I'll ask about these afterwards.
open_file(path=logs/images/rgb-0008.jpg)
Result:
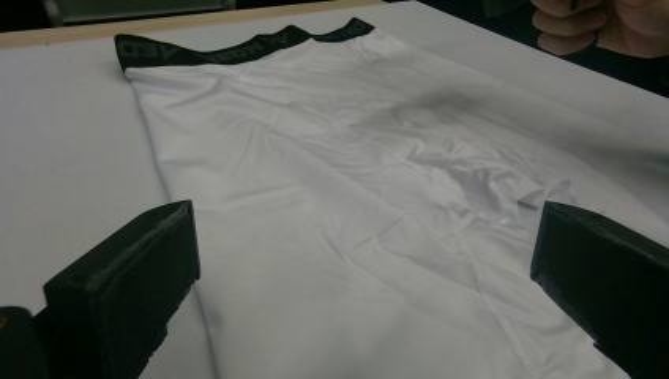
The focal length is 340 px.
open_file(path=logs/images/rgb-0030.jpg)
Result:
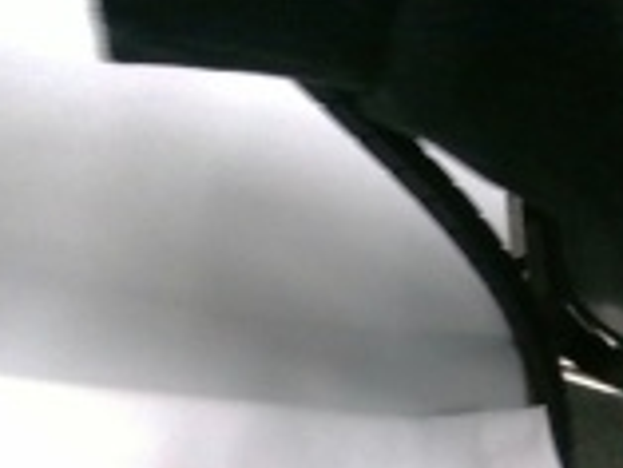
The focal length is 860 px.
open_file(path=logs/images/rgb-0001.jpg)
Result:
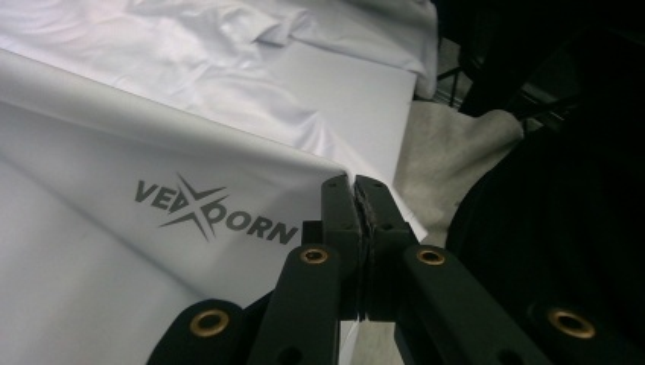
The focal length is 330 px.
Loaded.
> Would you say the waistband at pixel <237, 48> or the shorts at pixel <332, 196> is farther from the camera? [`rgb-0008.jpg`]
The waistband.
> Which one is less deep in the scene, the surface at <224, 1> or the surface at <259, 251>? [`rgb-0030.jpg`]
The surface at <224, 1>.
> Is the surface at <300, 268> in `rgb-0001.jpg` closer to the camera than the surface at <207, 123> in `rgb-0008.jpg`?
Yes.
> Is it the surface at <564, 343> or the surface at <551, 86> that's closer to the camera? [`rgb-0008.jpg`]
The surface at <564, 343>.
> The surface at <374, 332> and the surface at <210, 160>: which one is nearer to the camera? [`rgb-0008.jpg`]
The surface at <374, 332>.
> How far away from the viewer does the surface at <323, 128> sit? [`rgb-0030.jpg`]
12.0 inches.
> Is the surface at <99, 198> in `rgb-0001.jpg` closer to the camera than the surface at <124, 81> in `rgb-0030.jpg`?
Yes.
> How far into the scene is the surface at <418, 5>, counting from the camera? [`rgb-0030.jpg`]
6.4 inches.
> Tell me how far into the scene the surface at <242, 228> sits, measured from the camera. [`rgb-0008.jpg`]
7.7 inches.
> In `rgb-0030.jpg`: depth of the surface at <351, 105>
7.4 inches.
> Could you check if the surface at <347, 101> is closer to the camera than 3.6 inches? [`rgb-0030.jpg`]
No.
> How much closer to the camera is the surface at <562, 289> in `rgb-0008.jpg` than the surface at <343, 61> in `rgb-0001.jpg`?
7.1 inches.
